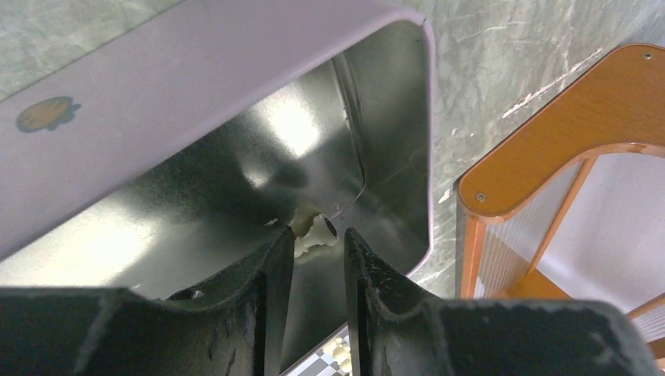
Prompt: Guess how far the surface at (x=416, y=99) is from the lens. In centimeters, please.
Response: 8.3

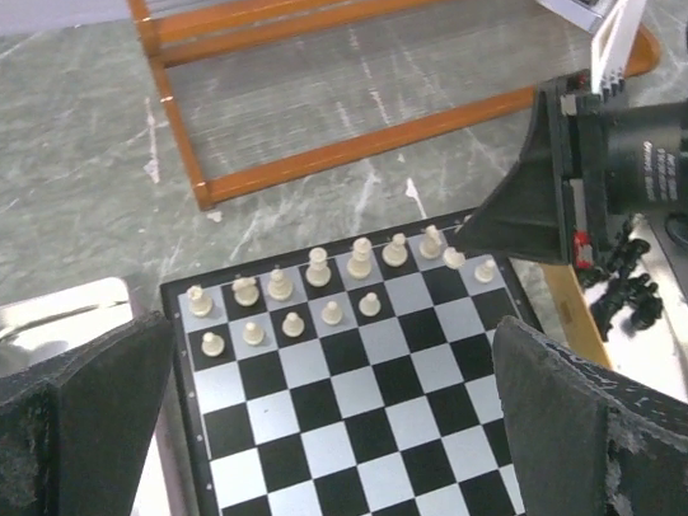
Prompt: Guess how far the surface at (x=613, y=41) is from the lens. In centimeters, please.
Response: 25.8

